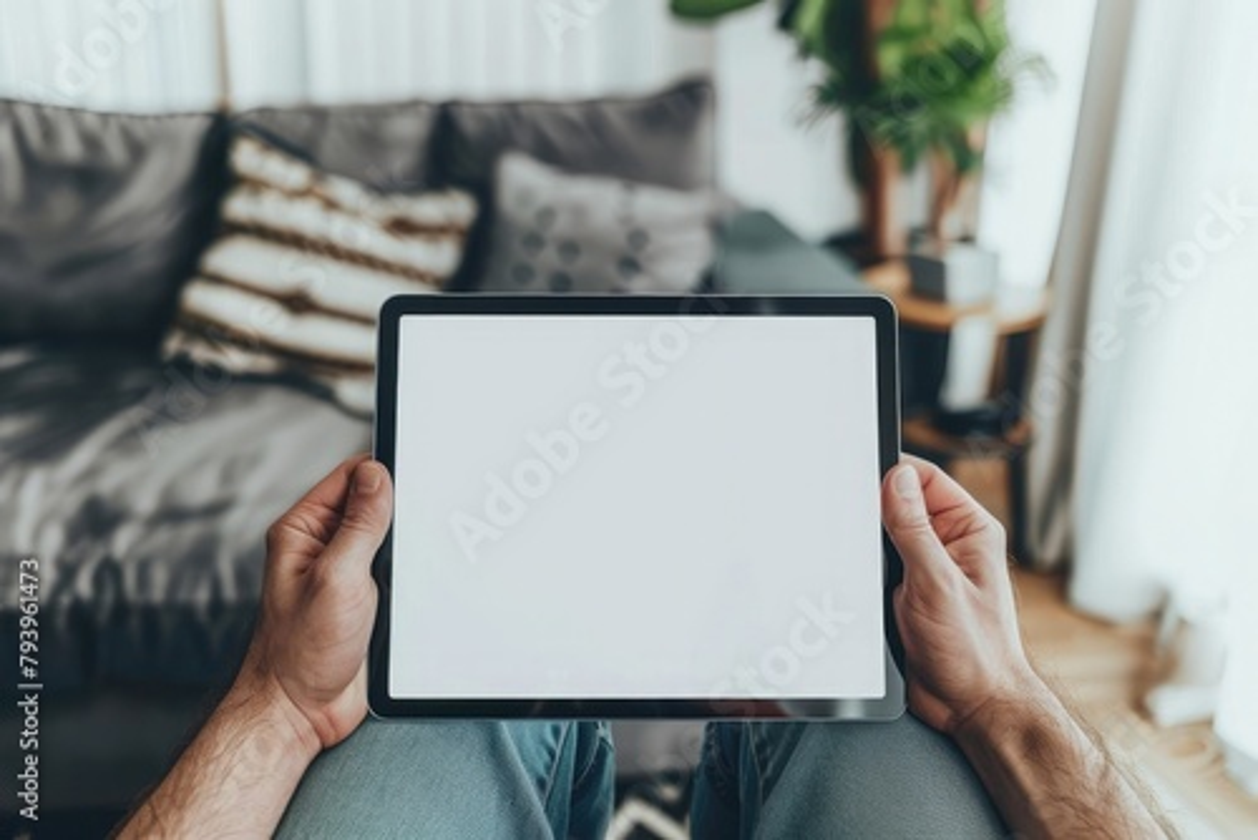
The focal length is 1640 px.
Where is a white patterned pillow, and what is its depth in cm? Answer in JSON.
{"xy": [313, 270], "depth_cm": 284.4}
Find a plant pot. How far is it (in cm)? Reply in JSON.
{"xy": [954, 272], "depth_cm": 306.3}
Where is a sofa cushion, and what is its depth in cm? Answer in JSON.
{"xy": [590, 137], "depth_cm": 298.4}
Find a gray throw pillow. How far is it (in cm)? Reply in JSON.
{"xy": [595, 232], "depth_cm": 277.7}
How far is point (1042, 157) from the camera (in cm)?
326.3
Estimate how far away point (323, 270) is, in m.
2.84
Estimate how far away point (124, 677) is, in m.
2.44
